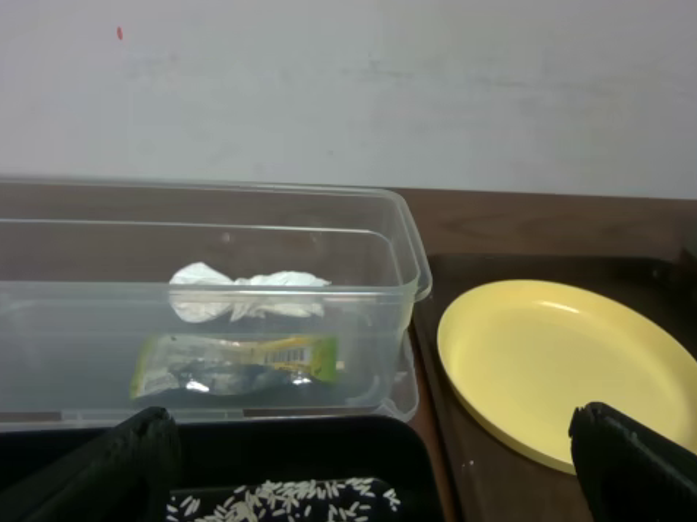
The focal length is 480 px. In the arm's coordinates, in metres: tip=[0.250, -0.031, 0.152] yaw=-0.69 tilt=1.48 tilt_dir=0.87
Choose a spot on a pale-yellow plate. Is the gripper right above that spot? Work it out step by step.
Pale-yellow plate: pixel (548, 350)
Where the gripper would land: below the image
Gap right in the image ≈ 0.150 m
Gap up in the image ≈ 0.209 m
Image right, in the arm's axes = (cos(yaw), sin(yaw)) = (cos(-0.69), sin(-0.69)) = (0.771, -0.637)
Image up, in the arm's axes = (-sin(yaw), cos(yaw)) = (0.637, 0.771)
Move = gap right × image right + gap up × image up = 0.150 × (0.771, -0.637) + 0.209 × (0.637, 0.771) = (0.249, 0.066) m
Goal = tip + move = (0.250, -0.031) + (0.249, 0.066) = (0.499, 0.035) m
Distance to move = √(0.249² + 0.066²) = 0.258 m
Lined up (within 0.02 m)? 0.258 ≥ 0.02, so no
